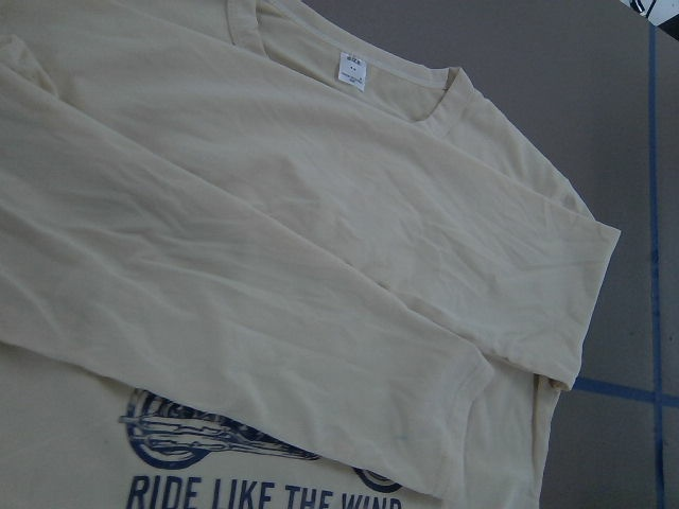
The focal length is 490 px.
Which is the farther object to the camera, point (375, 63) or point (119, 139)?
point (375, 63)

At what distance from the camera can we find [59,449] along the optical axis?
8.90 inches

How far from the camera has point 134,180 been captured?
0.849 ft

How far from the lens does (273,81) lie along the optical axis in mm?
311

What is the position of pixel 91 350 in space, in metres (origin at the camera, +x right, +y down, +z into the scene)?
(-0.118, 0.044, 0.235)

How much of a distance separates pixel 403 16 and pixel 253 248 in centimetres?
22.3

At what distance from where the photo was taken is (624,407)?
0.407m

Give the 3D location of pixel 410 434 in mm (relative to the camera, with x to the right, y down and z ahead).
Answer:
(43, 109, 304)

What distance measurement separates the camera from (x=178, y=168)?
10.67 inches

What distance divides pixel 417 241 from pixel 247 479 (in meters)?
0.181

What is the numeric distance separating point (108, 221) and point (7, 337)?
7.0 centimetres

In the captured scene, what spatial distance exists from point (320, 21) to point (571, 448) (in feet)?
1.183

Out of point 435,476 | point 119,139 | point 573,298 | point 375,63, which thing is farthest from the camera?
point 573,298

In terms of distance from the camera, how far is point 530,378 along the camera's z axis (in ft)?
1.198

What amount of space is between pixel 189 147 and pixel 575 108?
0.352 m

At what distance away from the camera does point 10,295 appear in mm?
224

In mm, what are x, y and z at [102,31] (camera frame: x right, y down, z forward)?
(-130, -124, 269)

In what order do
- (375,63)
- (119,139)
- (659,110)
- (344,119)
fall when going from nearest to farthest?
(119,139) → (344,119) → (375,63) → (659,110)

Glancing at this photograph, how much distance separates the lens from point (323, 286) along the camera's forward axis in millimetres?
297

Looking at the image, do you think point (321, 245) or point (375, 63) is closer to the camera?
point (321, 245)

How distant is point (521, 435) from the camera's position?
0.350 m

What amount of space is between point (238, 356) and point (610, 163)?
0.388 meters
